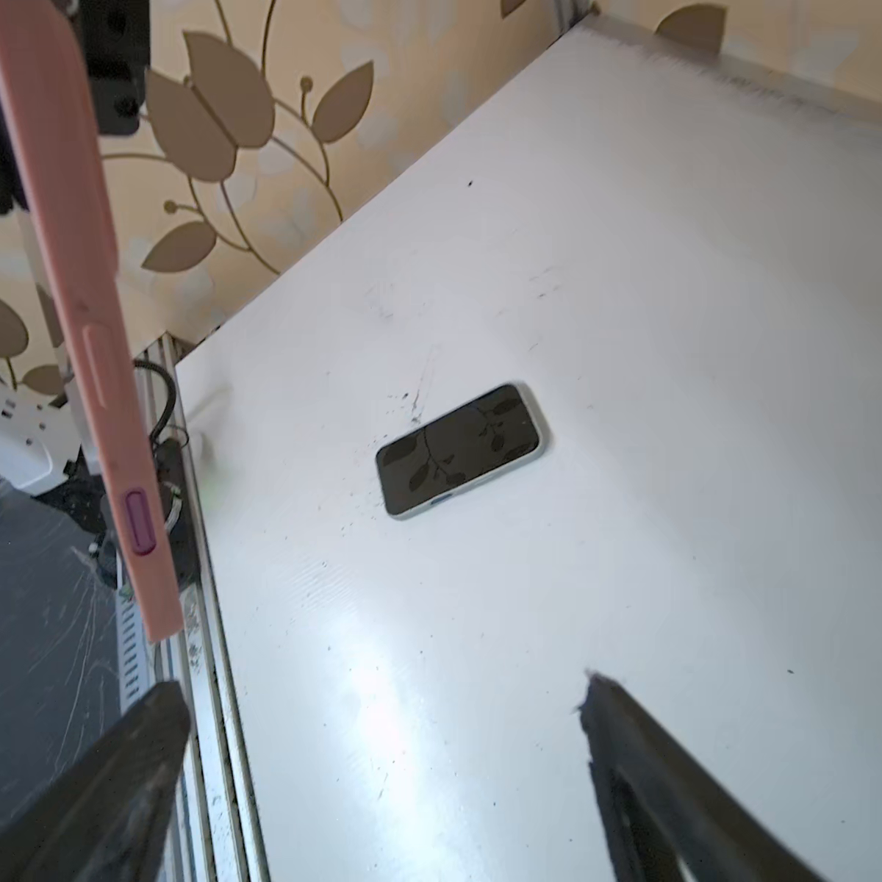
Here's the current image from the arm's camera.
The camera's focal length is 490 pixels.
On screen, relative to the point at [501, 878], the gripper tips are higher.
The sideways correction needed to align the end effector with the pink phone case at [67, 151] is 0.06 m left.
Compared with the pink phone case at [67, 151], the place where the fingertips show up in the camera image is lower.
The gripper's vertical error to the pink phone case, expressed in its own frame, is 0.09 m up.
